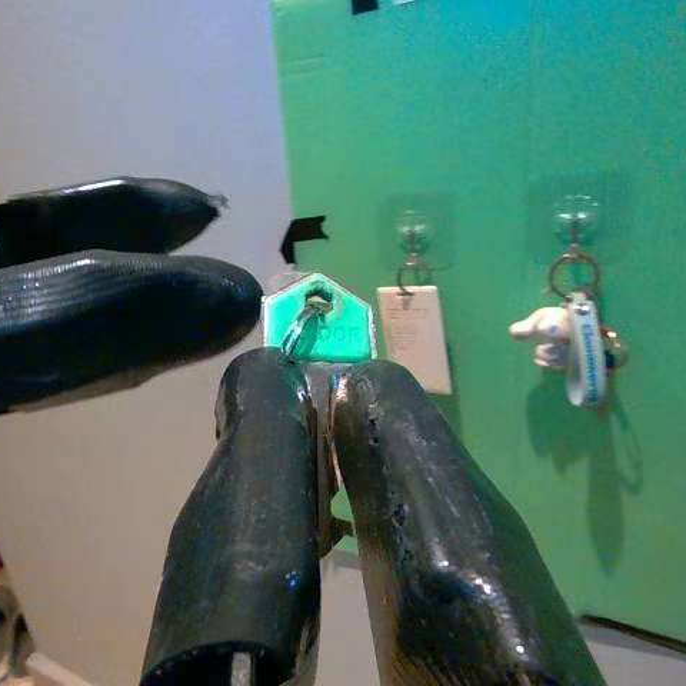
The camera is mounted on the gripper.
If the true camera distance of the green tag at pixel 313,315 were mistakenly recorded as the distance of the white tag at pixel 412,317, would the recorded value for the white tag at pixel 412,317 be too low or too high? Too low
If a torch held at the camera lights two identical objects, which ends up lit more strongly, the white tag at pixel 412,317 or the green tag at pixel 313,315? The green tag
